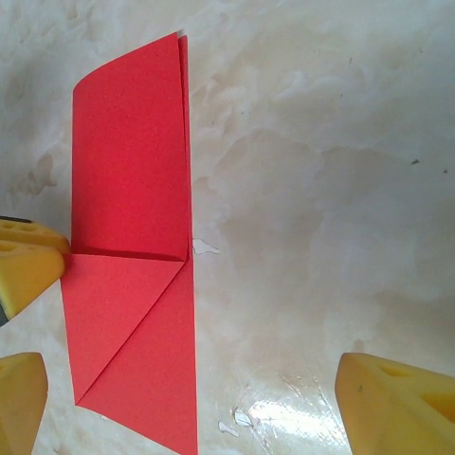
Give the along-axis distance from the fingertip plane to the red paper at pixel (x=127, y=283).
That'd be 9.8 cm.
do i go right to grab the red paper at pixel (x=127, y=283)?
Nope
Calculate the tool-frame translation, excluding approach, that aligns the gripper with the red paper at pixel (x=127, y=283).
Move the gripper 3.3 cm left and 3.9 cm down.
